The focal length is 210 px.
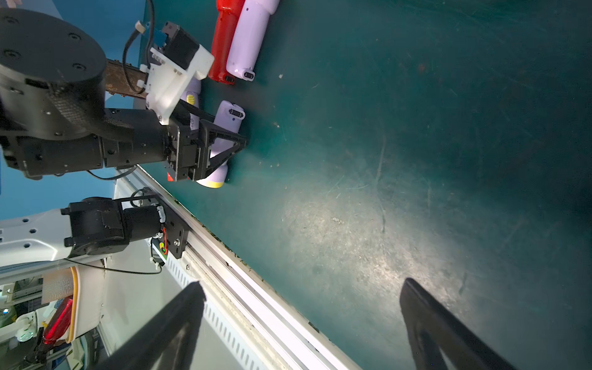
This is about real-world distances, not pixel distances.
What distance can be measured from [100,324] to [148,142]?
31.80 inches

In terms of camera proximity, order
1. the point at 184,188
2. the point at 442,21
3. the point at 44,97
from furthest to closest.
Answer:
1. the point at 184,188
2. the point at 442,21
3. the point at 44,97

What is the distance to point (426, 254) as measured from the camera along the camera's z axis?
19.5cm

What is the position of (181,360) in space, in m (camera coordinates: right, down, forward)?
(-0.045, 0.064, 0.083)

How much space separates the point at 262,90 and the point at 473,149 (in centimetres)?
25.0

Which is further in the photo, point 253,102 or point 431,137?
point 253,102

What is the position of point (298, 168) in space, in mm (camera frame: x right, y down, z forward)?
(4, -20, 267)

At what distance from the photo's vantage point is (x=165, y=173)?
0.448 meters

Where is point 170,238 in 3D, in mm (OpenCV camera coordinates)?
(-251, 98, 421)

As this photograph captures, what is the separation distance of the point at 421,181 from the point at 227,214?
0.273 metres

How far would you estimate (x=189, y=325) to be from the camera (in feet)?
0.286

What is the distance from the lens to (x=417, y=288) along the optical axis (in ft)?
0.283

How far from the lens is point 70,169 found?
197 millimetres

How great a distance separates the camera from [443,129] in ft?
0.609

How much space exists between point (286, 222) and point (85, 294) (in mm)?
720

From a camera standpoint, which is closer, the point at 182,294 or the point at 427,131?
the point at 182,294

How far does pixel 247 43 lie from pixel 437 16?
211mm

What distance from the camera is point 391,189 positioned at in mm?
210

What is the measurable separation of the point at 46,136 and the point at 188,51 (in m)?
0.135

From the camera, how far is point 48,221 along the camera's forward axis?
0.305 meters

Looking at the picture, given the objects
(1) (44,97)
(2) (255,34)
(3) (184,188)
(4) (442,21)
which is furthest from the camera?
(3) (184,188)

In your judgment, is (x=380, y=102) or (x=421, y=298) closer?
(x=421, y=298)

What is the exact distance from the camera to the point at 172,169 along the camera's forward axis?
0.809 ft
